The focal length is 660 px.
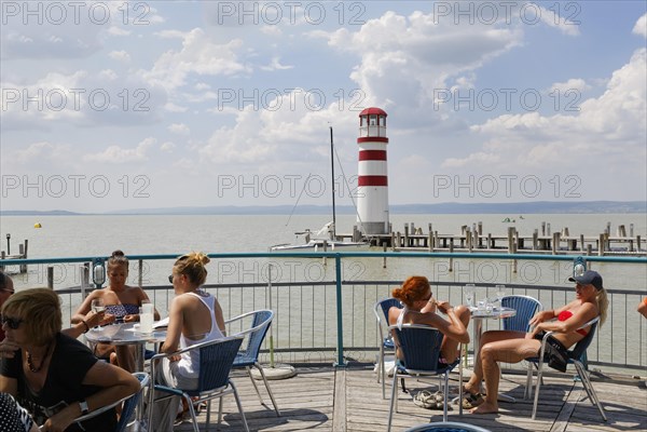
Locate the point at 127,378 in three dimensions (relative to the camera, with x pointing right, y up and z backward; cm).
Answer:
(-91, -75, -304)

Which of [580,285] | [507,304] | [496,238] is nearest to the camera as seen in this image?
[580,285]

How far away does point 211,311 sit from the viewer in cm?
473

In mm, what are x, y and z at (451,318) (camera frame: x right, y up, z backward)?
(1031, -822, -5293)

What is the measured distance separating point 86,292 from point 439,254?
154 inches

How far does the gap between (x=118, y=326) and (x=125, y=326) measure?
0.19 ft

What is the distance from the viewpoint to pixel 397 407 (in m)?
5.76

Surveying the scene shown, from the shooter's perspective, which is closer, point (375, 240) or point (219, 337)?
point (219, 337)

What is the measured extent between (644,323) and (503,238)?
67.5 feet

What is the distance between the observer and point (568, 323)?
5.50m

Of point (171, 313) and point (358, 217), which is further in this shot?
point (358, 217)

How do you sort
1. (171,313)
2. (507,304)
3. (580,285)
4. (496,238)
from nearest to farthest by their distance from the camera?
(171,313) < (580,285) < (507,304) < (496,238)

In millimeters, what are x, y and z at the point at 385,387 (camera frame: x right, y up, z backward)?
(605, -1667, -6398)

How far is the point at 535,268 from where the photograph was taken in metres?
34.4

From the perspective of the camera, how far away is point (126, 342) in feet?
14.7

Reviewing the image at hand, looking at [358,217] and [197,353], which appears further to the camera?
[358,217]

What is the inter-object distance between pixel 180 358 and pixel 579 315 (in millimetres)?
3288

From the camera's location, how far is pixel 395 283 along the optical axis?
814 cm

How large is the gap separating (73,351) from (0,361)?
0.49 meters

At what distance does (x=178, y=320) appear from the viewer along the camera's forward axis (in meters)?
4.54

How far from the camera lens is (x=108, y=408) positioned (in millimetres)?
3025

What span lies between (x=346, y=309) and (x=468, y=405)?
52.5 ft

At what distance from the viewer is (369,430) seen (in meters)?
5.20
